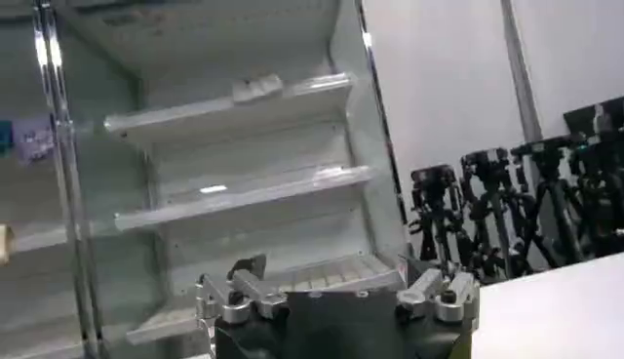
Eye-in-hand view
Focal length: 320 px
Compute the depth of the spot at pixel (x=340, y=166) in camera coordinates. That's 1.49 m.
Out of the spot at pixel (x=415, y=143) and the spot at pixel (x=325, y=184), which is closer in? The spot at pixel (x=325, y=184), it seems.
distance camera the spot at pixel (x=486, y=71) Roughly 1.78 m from the viewpoint.
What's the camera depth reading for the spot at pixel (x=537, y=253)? It's about 1.44 m away.
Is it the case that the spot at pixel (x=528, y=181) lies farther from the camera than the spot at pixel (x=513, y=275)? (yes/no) yes
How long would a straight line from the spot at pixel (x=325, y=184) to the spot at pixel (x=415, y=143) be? ~0.82 m
